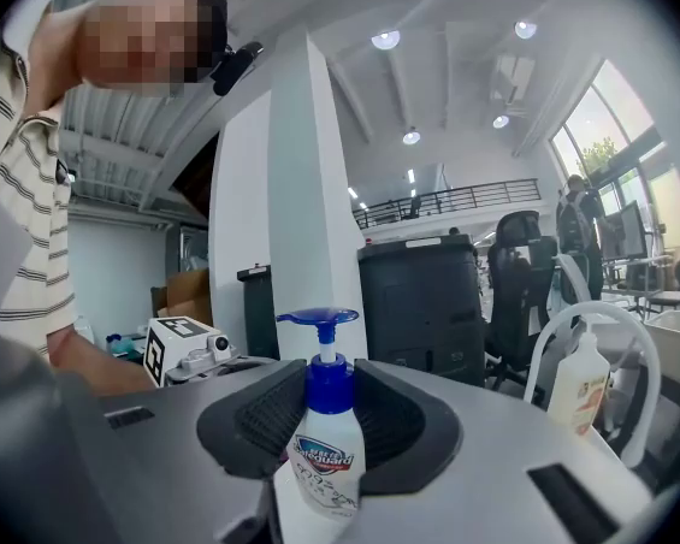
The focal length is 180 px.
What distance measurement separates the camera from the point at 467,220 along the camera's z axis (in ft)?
14.374

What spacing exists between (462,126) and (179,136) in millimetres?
6792

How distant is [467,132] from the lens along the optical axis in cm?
417.5

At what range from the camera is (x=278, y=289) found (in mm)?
527

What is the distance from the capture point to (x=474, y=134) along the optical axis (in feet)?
13.403

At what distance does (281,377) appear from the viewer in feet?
0.275

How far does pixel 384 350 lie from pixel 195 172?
266.3 centimetres

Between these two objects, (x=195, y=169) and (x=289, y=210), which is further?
(x=195, y=169)

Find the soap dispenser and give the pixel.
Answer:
(326, 469)

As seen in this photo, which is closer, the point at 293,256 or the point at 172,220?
the point at 293,256

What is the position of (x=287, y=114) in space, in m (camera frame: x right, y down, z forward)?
(-0.189, -0.585, 0.534)

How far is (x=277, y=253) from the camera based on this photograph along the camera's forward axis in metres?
0.529

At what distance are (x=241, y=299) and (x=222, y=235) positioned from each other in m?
0.466

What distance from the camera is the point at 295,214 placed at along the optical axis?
0.503 meters

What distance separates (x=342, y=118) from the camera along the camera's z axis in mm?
4416

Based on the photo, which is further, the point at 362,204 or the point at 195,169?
the point at 362,204

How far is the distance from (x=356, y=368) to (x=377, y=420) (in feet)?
0.101

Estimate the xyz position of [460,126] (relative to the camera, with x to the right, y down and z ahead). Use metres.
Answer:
(3.718, -4.370, 4.115)
